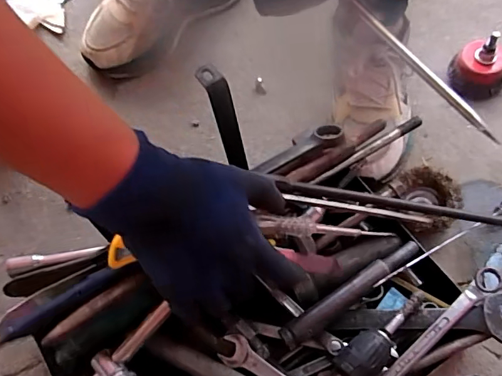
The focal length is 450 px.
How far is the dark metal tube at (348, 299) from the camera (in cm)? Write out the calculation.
Endpoints: (285, 342), (417, 245)
Physical size ≈ 15.1 cm
Size in pixels = √((417 - 285)² + (342 - 245)²) = 164 px
Distance = focal length · physical size / size in pixels = 450 · 15.1 / 164 = 41.4 cm
